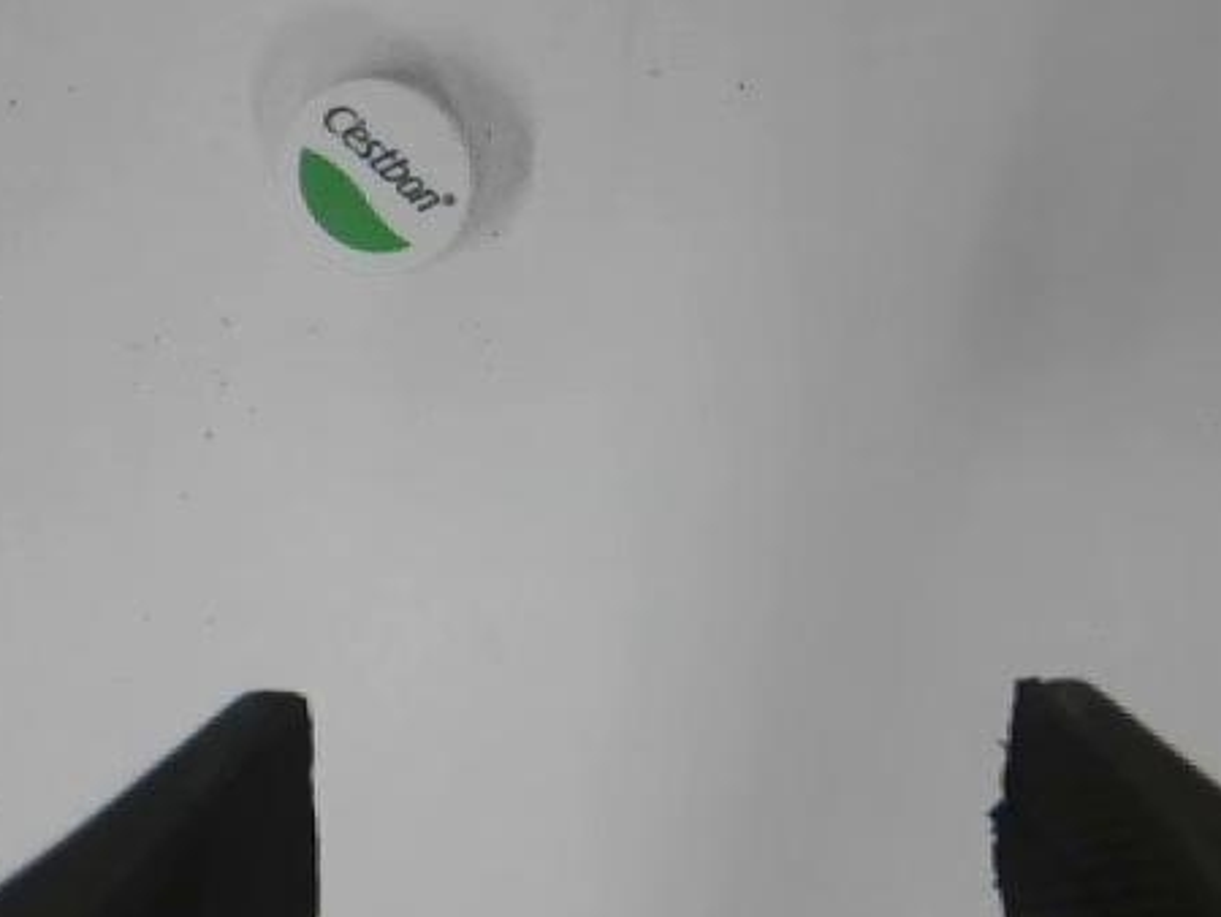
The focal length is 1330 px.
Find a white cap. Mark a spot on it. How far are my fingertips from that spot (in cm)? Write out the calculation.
Where the fingertips would meet: pixel (670, 785), depth ≈ 12.1 cm
White cap: pixel (378, 177), depth ≈ 20.8 cm
Forward = object depth - fingertip depth = 20.8 - 12.1 = 8.7 cm
Right of the fingertips ≈ -4.6 cm
Down from the fingertips ≈ -7.7 cm
Straight-line distance = √(forward² + right² + down²) = √(8.7² + (-4.6)² + (-7.7)²) = 12.5 cm
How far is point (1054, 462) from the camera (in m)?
0.24
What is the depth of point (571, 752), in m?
0.25
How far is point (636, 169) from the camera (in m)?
0.22
